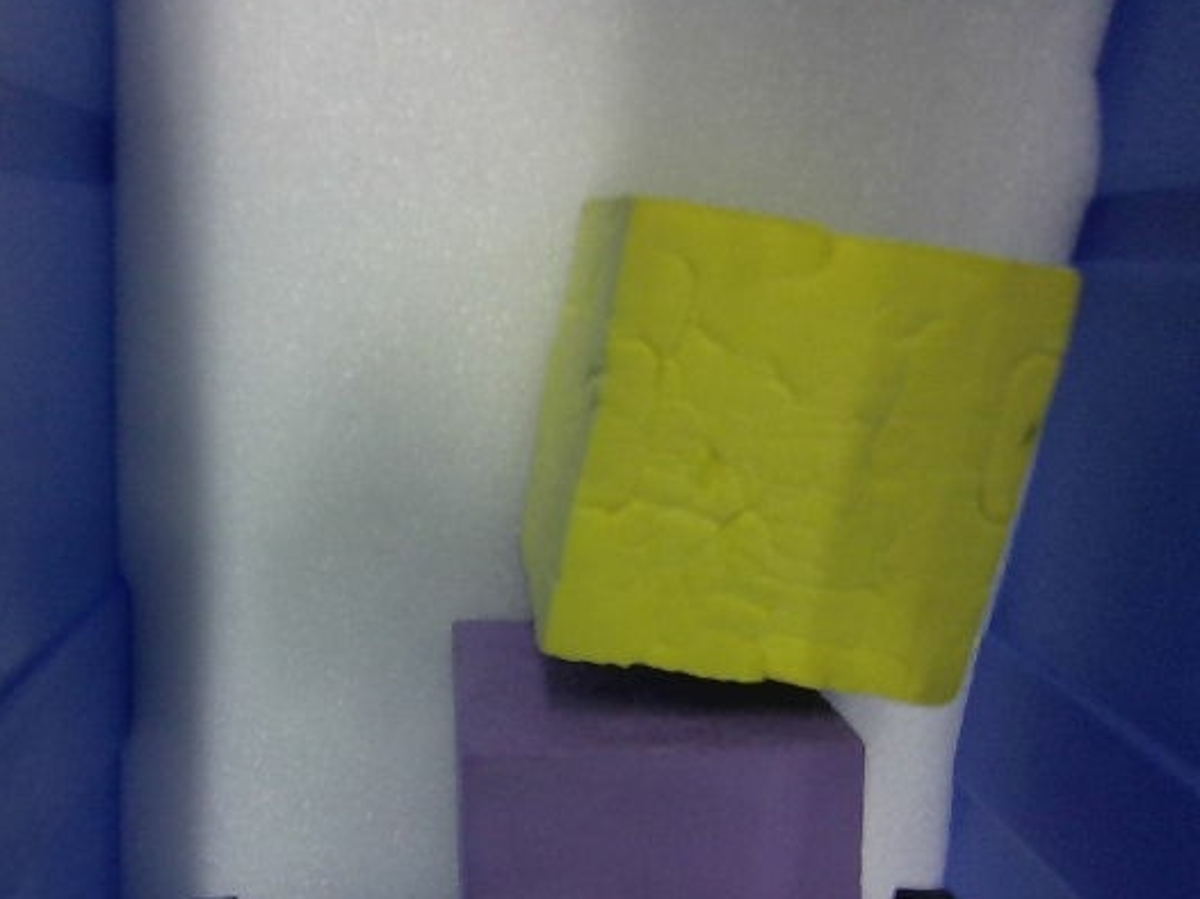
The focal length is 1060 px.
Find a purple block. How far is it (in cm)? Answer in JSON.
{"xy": [660, 824], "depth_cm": 15.1}
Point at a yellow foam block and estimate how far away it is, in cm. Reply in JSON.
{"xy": [792, 411], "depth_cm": 13.7}
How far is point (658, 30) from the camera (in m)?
0.180
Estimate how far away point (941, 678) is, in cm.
14.7
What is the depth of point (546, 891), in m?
0.154
